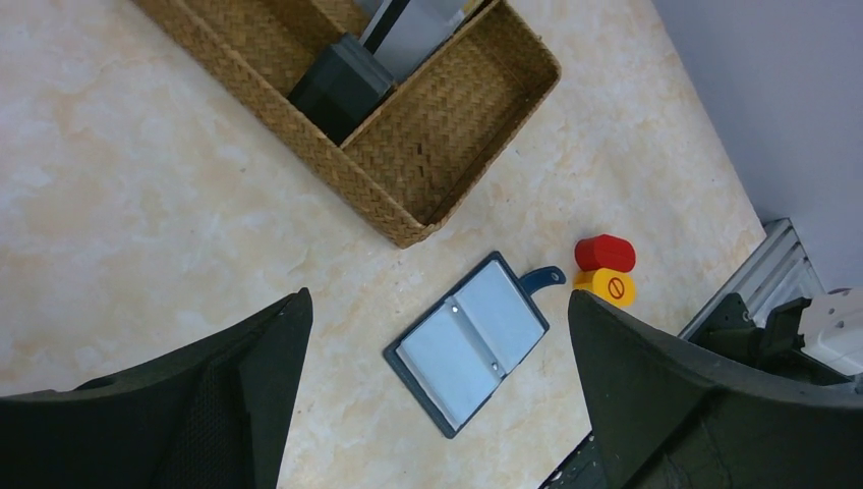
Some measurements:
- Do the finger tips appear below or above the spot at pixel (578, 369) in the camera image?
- above
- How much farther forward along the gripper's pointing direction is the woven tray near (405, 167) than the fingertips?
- roughly 25.3 centimetres
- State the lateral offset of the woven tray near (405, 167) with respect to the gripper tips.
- left: 3.3 centimetres
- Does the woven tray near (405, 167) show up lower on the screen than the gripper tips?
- no
